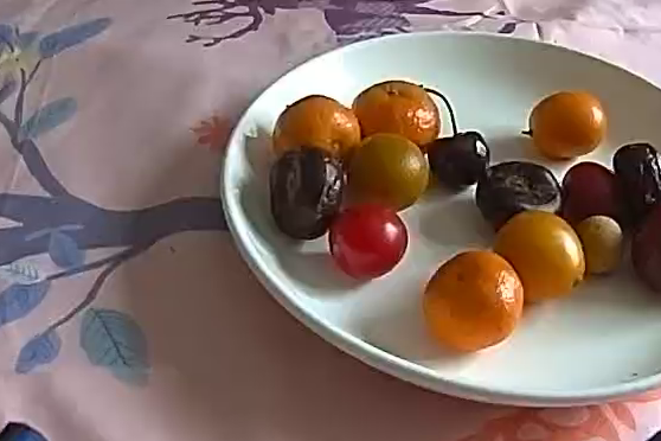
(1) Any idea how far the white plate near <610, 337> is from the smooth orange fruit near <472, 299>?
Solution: 70 millimetres
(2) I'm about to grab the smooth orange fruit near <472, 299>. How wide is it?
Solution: 39 millimetres
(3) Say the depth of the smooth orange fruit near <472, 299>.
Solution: 263 millimetres
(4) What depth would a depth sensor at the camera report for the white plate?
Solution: 285 millimetres
